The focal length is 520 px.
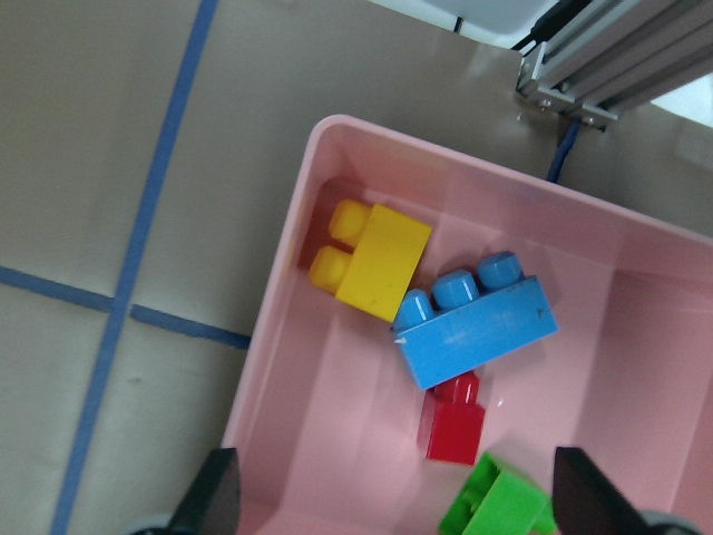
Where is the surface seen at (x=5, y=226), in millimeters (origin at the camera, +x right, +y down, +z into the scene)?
(-219, -26, 318)

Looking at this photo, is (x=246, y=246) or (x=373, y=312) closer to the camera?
(x=373, y=312)

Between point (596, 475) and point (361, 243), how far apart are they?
0.21 m

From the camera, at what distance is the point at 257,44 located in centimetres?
33.2

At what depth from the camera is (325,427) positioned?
33.8 centimetres

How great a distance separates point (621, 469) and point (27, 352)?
40.2 cm

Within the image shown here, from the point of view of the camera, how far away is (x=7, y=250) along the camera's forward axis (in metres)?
0.32

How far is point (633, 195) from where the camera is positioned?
0.36 metres

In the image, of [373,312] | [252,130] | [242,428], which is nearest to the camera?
[242,428]

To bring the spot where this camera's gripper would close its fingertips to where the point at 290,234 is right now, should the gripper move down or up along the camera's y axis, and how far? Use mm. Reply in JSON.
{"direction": "up", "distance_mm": 73}

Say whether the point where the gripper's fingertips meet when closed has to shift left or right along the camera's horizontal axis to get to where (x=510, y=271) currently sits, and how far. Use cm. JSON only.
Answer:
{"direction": "right", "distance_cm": 8.2}

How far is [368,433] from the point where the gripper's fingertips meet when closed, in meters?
0.19

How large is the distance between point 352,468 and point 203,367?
118 mm

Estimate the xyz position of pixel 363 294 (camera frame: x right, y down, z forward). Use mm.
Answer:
(3, 15, 310)

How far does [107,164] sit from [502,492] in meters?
0.32

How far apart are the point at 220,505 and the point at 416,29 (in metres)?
0.32

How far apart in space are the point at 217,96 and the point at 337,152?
0.355 ft

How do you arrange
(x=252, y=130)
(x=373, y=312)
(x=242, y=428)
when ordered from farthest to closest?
(x=252, y=130), (x=373, y=312), (x=242, y=428)

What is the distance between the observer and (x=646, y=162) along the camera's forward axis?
1.179ft

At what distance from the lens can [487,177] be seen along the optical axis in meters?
0.25

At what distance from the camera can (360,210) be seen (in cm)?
32.4

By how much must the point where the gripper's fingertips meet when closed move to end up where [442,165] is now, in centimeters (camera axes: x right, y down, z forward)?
(2.9, -10.9, 9.4)

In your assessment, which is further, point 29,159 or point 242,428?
point 29,159

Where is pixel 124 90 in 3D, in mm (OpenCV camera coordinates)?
(-148, -112, 324)

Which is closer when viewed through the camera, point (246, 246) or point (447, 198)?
point (447, 198)

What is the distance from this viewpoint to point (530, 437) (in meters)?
0.35

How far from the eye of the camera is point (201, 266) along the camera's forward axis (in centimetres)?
33.1
